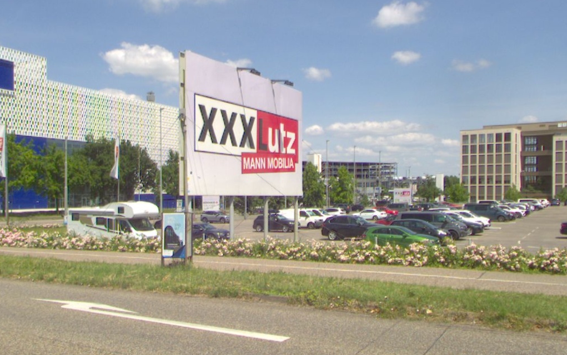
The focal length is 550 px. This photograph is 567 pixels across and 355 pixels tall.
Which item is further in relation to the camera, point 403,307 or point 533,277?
point 533,277

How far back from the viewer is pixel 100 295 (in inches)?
363

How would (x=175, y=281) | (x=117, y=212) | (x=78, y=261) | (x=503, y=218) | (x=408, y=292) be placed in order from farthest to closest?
1. (x=503, y=218)
2. (x=117, y=212)
3. (x=78, y=261)
4. (x=175, y=281)
5. (x=408, y=292)

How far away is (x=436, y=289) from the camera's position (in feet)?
29.0

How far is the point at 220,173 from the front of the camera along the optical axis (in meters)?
17.9

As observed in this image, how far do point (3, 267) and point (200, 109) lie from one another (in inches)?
293

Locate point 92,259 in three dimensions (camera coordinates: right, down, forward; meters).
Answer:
(-4.96, 2.04, 13.66)

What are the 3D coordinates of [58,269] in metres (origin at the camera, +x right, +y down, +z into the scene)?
(-4.98, 1.94, 11.51)

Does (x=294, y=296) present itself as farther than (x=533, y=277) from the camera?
No

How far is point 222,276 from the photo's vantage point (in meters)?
9.79

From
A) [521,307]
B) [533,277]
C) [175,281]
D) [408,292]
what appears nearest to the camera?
[521,307]

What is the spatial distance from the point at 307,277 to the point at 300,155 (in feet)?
44.7

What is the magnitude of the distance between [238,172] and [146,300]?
1031cm

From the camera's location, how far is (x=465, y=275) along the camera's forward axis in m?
11.3

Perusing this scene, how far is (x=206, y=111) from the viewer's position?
1724 cm

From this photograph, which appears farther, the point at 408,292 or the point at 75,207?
the point at 75,207

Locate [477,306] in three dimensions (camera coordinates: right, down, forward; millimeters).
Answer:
(2606, 1687, 7636)

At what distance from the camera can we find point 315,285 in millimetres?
9092

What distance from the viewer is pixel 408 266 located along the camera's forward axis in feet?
42.3

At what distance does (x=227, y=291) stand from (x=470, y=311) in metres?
3.78

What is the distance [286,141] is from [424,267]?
408 inches

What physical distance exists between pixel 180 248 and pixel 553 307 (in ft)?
21.0

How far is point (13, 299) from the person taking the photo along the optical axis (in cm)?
872
